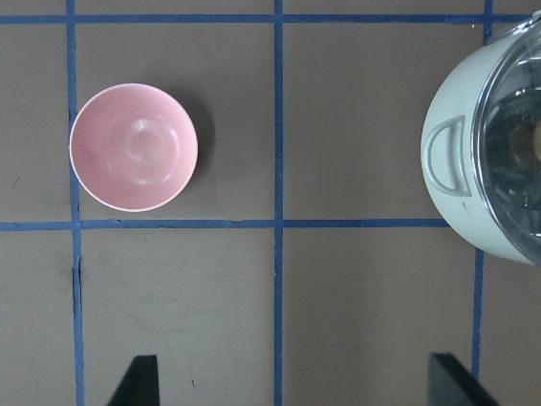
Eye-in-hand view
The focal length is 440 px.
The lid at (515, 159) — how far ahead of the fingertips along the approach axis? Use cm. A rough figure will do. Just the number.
33
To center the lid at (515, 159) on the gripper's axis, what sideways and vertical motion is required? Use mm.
right by 269 / up by 74
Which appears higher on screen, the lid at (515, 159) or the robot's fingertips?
the lid at (515, 159)
